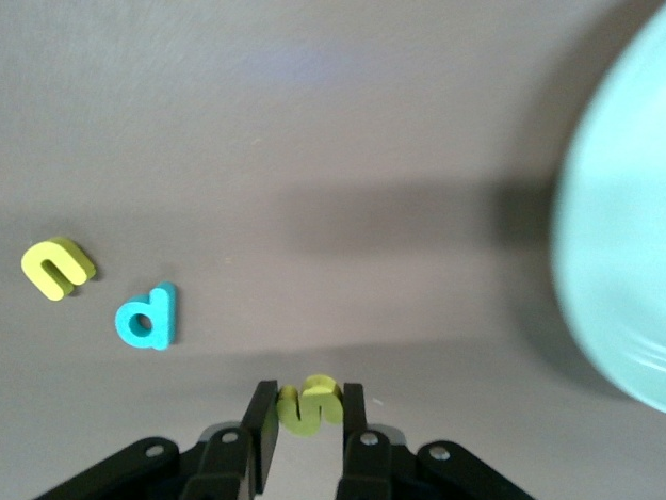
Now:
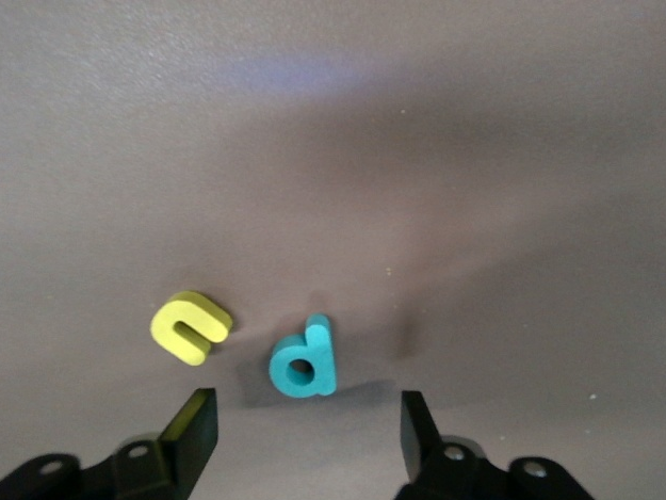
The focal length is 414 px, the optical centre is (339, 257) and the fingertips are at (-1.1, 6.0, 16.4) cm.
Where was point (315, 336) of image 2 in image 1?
[158, 298]
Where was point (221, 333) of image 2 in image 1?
[81, 278]
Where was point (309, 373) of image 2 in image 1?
[148, 327]
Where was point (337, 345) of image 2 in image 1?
[177, 311]
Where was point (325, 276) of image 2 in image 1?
[179, 252]
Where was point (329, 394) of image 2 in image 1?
[161, 350]
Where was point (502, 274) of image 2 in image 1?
[315, 282]
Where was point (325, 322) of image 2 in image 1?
[170, 289]
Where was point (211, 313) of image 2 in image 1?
[76, 260]
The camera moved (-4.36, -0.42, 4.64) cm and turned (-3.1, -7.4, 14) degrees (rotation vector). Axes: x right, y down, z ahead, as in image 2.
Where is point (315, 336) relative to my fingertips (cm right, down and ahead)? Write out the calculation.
Same point in image 1: (158, 298)
Lens distortion: small
Corrected for the turn = (158, 298) rotated by (3.1, 7.4, -14) degrees = (231, 308)
Shift in x = 231 - 315 = -84 px
Pixels from centre = 231 - 339 = -108 px
Depth = (focal length × move right - pixels from centre × move ahead) / shift = (414 × (-4.36) - (-108) × 4.64) / (-84) = (-1805.04 - (-501.12)) / (-84) = -1303.92 / (-84) = 15.5 cm
Right of the camera = (x - centre x) × depth / focal length = (315 - 339) × 15.5 / 414 = -0.9 cm
Down from the camera = (y - centre y) × depth / focal length = (336 - 257) × 15.5 / 414 = 3.0 cm
Offset = (right, down, depth) - fingertips = (-0.9, 3.0, 15.5) - (-1.1, 6.0, 16.4) = (0.2, -3.0, -0.9) cm
Is that point where the fingertips would close? no
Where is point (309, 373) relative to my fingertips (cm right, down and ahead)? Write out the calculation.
Same point in image 1: (148, 327)
Lens distortion: small
Corrected for the turn = (148, 327) rotated by (3.1, 7.4, -14) degrees = (229, 337)
Shift in x = 229 - 309 = -80 px
Pixels from centre = 229 - 339 = -110 px
Depth = (focal length × move right - pixels from centre × move ahead) / shift = (414 × (-4.36) - (-110) × 4.64) / (-80) = (-1805.04 - (-510.4)) / (-80) = -1294.64 / (-80) = 16.2 cm
Right of the camera = (x - centre x) × depth / focal length = (309 - 339) × 16.2 / 414 = -1.2 cm
Down from the camera = (y - centre y) × depth / focal length = (373 - 257) × 16.2 / 414 = 4.5 cm
Offset = (right, down, depth) - fingertips = (-1.2, 4.5, 16.2) - (-1.1, 6.0, 16.4) = (-0.1, -1.5, -0.2) cm
Is that point where the fingertips would close? maybe
